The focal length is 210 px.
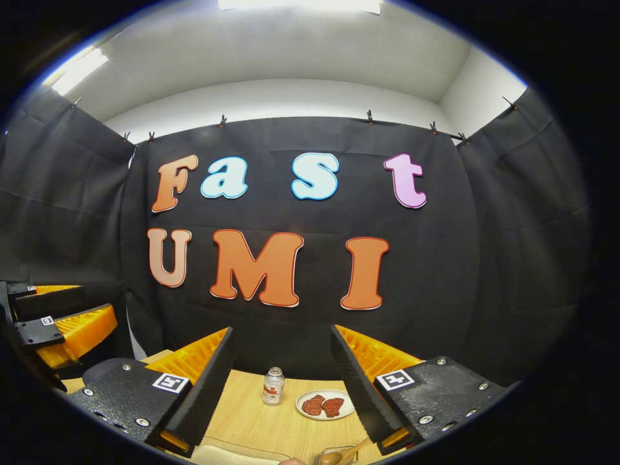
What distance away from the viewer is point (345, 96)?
1130mm

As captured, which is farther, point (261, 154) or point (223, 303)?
point (261, 154)

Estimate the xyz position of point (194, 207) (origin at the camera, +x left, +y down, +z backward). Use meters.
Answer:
(0.492, -0.125, -0.788)

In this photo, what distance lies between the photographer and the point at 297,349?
0.680m

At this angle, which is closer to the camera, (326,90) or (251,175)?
(251,175)

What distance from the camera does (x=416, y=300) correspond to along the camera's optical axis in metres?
0.695

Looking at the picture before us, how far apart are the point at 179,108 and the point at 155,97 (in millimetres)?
262

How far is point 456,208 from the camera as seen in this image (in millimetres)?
764

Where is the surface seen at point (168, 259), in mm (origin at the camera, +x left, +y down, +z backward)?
(602, 134, -736)

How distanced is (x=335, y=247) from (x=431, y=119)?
1422 mm

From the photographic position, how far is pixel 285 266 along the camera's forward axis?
0.730 m

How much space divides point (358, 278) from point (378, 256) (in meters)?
0.117

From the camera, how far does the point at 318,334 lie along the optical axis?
689 millimetres

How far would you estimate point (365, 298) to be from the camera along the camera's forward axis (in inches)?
27.84

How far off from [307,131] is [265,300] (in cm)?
84.5

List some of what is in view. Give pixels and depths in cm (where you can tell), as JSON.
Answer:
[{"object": "wooden spoon", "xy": [340, 456]}, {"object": "bottle", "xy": [273, 385], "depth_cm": 42.2}]

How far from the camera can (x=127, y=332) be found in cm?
60.8

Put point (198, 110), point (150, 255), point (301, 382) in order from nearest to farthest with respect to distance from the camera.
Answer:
1. point (301, 382)
2. point (150, 255)
3. point (198, 110)
